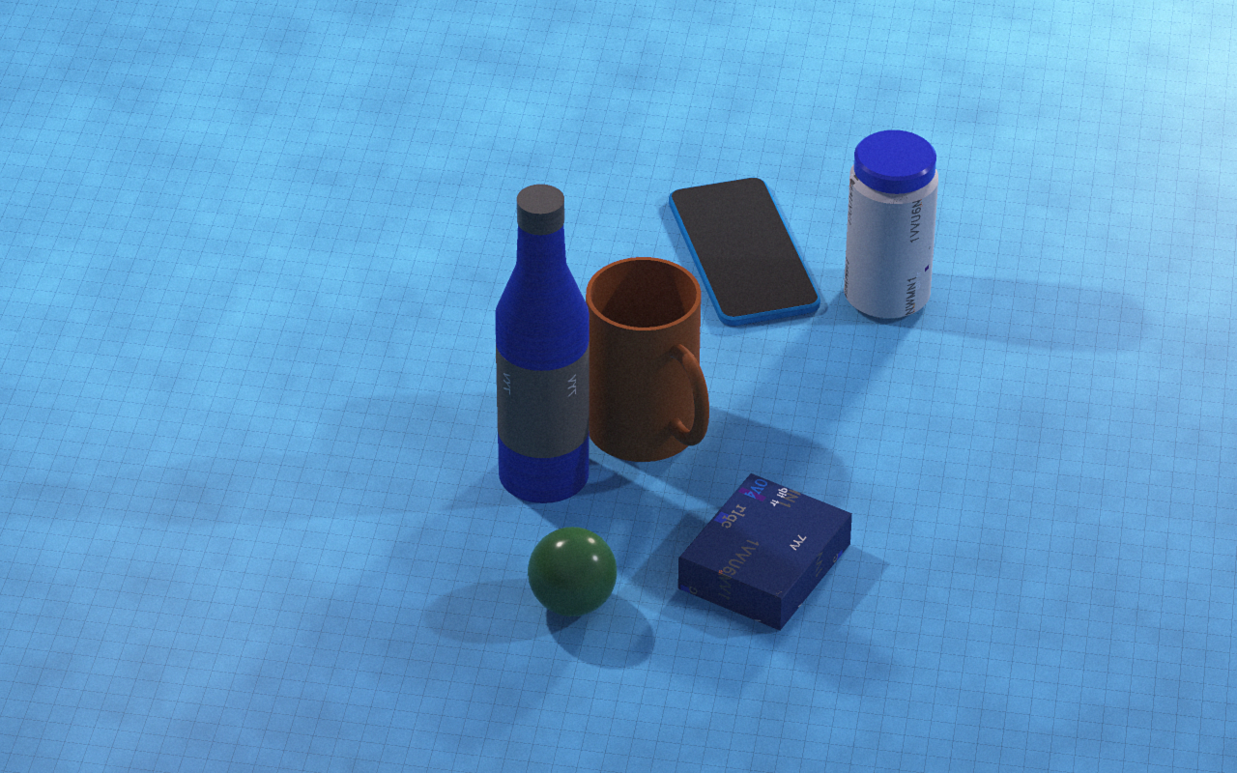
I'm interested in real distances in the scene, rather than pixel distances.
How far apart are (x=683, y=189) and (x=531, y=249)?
0.376 m

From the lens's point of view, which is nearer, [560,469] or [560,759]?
[560,759]

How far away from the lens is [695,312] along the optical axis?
260.4 cm

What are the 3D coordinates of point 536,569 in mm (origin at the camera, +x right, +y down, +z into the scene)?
(-51, 115, 2524)

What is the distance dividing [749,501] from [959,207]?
379 mm

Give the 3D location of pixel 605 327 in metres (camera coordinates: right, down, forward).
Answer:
(-0.008, -0.039, 2.598)

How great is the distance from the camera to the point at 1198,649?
8.302ft

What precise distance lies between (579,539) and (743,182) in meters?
0.444

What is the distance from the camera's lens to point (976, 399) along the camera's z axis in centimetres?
271.1

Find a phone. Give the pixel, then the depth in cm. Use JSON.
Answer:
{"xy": [743, 251], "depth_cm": 281.7}

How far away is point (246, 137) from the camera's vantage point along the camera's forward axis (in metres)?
2.928

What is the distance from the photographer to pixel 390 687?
250.3 centimetres

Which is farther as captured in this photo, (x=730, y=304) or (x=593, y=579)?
(x=730, y=304)

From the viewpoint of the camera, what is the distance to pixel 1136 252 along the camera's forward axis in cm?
283.1

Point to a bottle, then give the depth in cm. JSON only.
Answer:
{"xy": [542, 360], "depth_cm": 255.1}

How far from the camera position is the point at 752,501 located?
8.500ft

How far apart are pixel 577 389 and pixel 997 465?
0.294 metres

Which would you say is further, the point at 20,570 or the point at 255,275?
the point at 255,275

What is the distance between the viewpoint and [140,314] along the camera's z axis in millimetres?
2776
